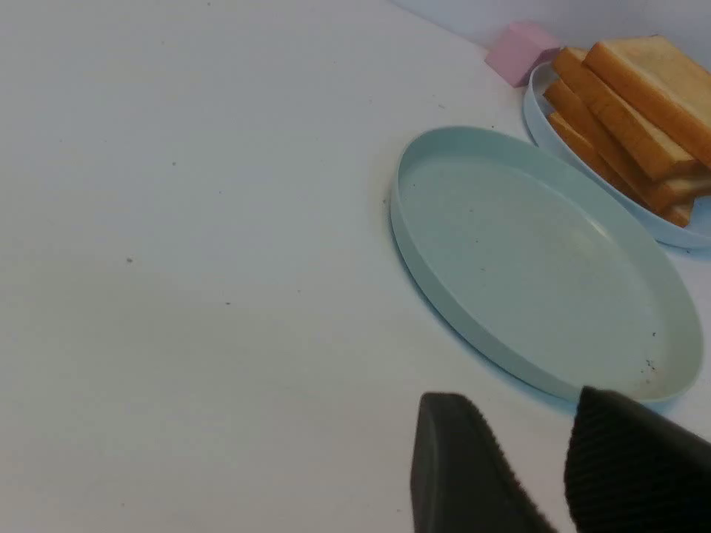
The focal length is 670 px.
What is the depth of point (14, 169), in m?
0.280
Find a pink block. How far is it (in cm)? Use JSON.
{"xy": [525, 47], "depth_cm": 50.0}
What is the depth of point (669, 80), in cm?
43.7
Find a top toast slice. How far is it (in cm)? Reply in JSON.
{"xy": [680, 97], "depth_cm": 42.5}
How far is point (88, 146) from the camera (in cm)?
30.7
